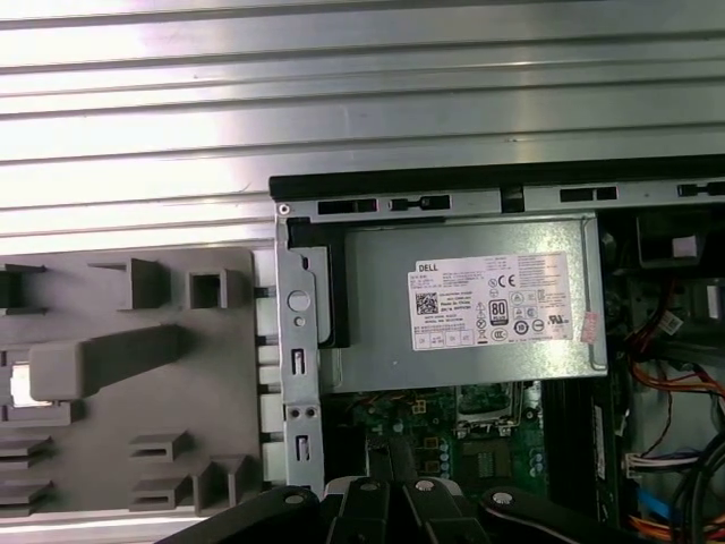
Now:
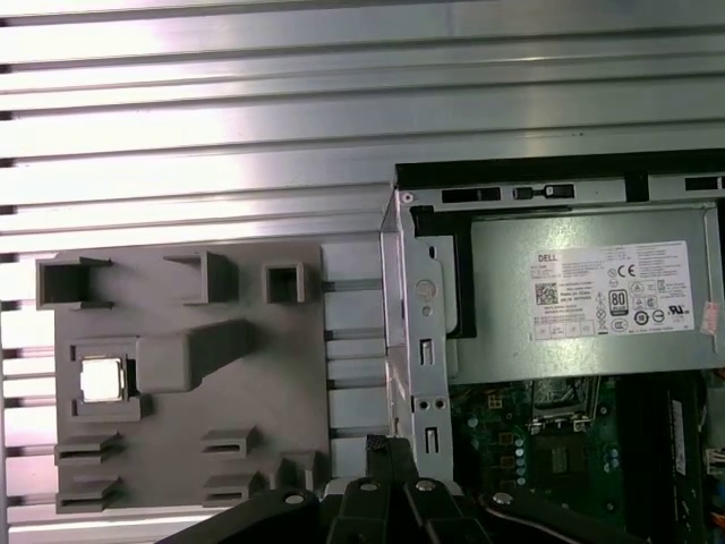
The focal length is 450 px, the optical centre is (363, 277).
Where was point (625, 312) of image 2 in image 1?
[505, 321]
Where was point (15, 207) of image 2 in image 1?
out of view
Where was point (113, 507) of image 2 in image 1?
[42, 511]
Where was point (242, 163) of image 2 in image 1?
[176, 170]
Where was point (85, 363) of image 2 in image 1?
[15, 368]
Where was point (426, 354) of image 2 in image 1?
[298, 363]
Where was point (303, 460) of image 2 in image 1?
[231, 464]
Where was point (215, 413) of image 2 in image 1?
[147, 417]
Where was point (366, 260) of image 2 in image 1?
hidden
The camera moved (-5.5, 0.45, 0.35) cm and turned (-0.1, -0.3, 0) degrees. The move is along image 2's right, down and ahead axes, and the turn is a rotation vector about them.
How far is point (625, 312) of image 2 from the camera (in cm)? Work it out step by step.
Match in image 1: (505, 321)
Lens distortion: small
Without the rotation = (505, 321) rotated by (0.1, 0.3, 0) degrees = (508, 320)
Shift in x = 508 - 625 = -117 px
Pixels from centre = 508 - 363 = 145 px
Depth = (focal length * move right - pixels from centre * move ahead) / shift = (450 * (-5.5) - 145 * 0.35) / (-117) = (-2475 - 50.75) / (-117) = -2525.75 / (-117) = 21.6 cm
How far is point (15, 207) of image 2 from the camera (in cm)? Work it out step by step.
Match in image 1: out of view, so can't triangulate
Depth: about 37.3 cm
